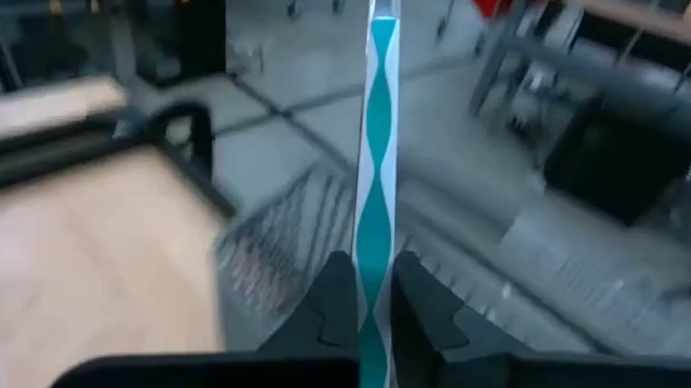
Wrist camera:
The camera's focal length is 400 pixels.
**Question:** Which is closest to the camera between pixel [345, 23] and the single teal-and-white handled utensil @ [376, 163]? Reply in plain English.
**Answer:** Of pixel [345, 23] and the single teal-and-white handled utensil @ [376, 163], the lower depth value goes to the single teal-and-white handled utensil @ [376, 163].

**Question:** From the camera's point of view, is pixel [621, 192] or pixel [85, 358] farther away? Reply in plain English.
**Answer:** Checking pixel [85, 358] against pixel [621, 192], the farther from the camera turns out to be pixel [621, 192].

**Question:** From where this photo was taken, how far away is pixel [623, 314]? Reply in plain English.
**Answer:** The estimated depth of pixel [623, 314] from the camera is 5.1 feet.

